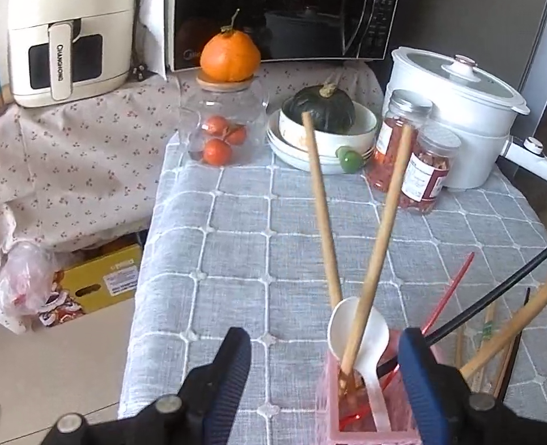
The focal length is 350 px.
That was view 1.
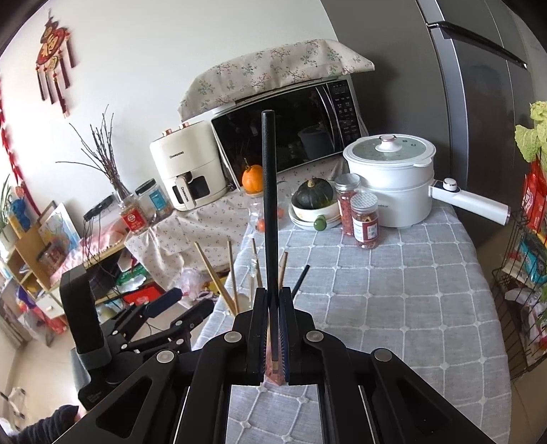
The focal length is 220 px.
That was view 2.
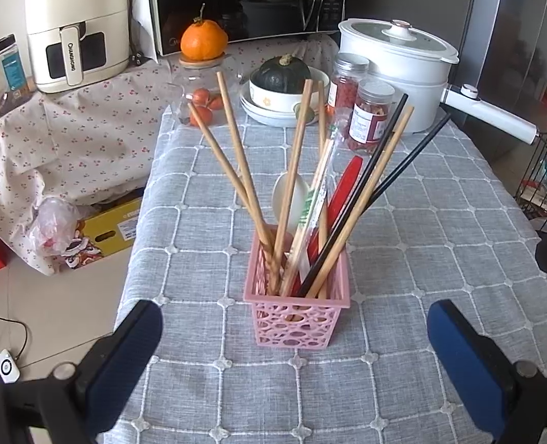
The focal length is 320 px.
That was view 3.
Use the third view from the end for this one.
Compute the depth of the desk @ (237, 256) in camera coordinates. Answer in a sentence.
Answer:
That's 38.1 centimetres.
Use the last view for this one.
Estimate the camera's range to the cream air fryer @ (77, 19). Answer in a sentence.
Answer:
The cream air fryer @ (77, 19) sits about 42.0 centimetres away.
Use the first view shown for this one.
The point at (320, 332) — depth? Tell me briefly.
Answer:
31.6 centimetres from the camera.
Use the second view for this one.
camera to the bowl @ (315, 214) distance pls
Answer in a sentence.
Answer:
It's 53.2 centimetres away.
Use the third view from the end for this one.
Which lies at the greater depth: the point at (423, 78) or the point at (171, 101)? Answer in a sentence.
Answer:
I think the point at (171, 101).
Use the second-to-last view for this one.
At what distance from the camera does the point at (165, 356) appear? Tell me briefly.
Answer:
6.0 centimetres or so.
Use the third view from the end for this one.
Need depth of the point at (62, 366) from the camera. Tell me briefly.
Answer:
Roughly 55.7 centimetres from the viewpoint.
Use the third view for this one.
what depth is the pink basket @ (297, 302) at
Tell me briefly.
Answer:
22.0 centimetres or so.
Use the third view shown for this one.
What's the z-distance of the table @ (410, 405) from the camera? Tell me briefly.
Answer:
24.0 centimetres from the camera.
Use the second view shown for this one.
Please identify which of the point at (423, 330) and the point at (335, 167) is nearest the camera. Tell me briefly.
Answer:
Closer: the point at (423, 330)
